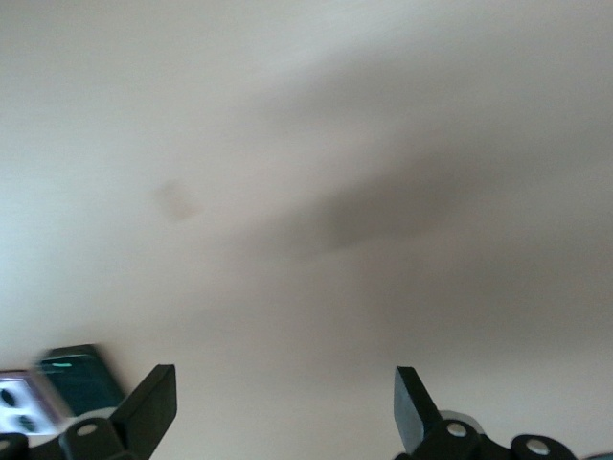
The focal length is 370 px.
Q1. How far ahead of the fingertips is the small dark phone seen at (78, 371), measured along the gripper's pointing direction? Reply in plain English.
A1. The axial distance from the jaws to the small dark phone seen at (78, 371) is 0.196 meters.

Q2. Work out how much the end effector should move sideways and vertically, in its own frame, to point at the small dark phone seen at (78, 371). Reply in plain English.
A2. The sideways and vertical offset from the gripper's axis to the small dark phone seen at (78, 371) is 0.222 meters left and 0.093 meters down.

